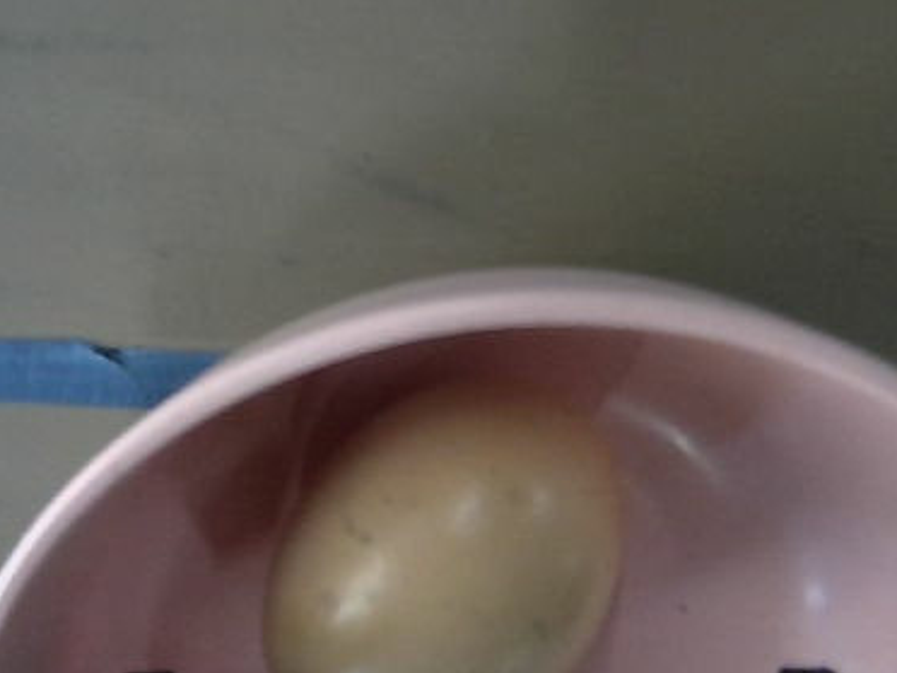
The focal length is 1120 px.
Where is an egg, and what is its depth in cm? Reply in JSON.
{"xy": [444, 565], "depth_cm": 13.8}
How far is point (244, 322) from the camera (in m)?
0.163
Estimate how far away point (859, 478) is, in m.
0.140
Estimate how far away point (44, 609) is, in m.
0.129
